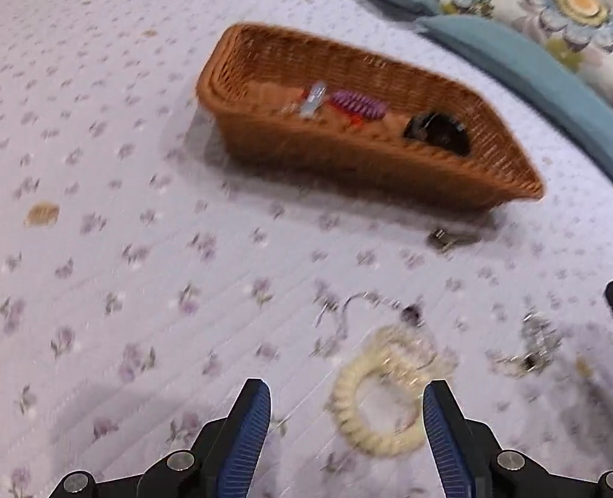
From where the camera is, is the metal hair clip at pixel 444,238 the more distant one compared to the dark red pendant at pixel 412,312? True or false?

True.

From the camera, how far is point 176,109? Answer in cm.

Roughly 29.1 centimetres.

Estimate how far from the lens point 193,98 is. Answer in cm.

Approximately 31.2 centimetres.

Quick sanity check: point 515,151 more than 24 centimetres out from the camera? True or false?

True.

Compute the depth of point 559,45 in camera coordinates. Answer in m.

About 0.686 metres.

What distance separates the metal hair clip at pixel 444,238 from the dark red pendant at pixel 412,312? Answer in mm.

Looks like 88 millimetres.

